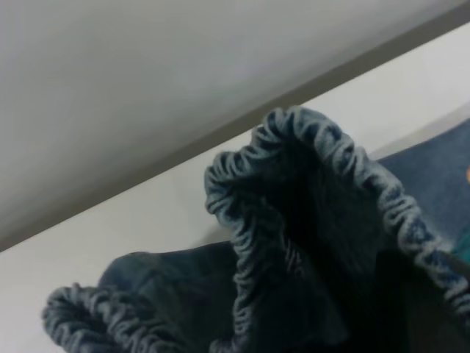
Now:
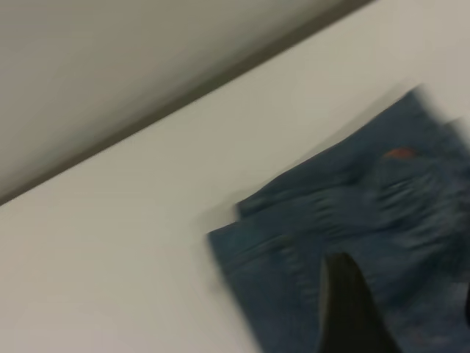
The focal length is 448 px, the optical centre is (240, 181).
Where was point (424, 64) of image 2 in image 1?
out of view
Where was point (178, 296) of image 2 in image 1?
out of view
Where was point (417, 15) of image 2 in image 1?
out of view
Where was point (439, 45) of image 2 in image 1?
out of view
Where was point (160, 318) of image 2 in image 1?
out of view
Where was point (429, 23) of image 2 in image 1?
out of view
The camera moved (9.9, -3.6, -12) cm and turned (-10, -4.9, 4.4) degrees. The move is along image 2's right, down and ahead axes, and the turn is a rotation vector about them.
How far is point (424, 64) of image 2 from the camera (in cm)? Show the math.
In image 1: out of view, so can't triangulate
Depth ≈ 47.7 cm
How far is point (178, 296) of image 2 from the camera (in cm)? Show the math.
In image 1: out of view, so can't triangulate
Depth ≈ 44.7 cm
